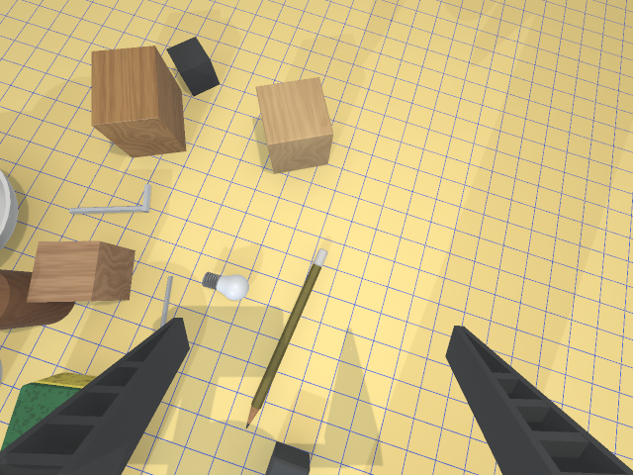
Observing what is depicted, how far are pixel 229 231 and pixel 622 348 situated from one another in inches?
13.46

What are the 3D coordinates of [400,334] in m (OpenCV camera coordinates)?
(0.067, 0.079, 0.219)

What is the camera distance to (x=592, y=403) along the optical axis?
215mm

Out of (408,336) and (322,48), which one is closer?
(408,336)

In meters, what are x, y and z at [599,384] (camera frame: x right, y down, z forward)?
(0.228, 0.118, 0.219)

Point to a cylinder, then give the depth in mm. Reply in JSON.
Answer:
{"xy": [23, 310], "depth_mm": 174}

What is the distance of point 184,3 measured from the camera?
0.908 feet

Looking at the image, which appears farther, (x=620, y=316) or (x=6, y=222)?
(x=620, y=316)

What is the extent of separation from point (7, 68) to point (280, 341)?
1.159ft

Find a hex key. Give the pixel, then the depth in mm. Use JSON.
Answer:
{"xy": [118, 209], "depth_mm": 225}

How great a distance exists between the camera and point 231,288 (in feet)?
0.660

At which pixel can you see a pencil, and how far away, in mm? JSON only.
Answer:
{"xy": [287, 335], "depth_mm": 208}

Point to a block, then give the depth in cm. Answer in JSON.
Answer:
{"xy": [81, 272], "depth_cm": 17.9}

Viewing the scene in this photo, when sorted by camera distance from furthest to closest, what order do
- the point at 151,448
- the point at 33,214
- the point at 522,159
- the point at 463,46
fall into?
the point at 463,46 → the point at 522,159 → the point at 33,214 → the point at 151,448

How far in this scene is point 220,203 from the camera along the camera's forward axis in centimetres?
23.5

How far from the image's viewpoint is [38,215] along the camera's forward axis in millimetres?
225

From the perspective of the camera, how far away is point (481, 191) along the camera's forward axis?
0.249 meters

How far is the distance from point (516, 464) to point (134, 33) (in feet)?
1.295

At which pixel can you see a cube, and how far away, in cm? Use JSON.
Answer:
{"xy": [296, 124], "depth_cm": 19.9}

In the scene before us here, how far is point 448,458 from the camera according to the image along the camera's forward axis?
20.2cm

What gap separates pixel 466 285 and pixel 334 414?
5.84 inches

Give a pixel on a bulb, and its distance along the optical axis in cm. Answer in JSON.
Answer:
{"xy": [227, 285], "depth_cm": 20.2}

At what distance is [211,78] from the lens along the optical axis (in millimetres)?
249
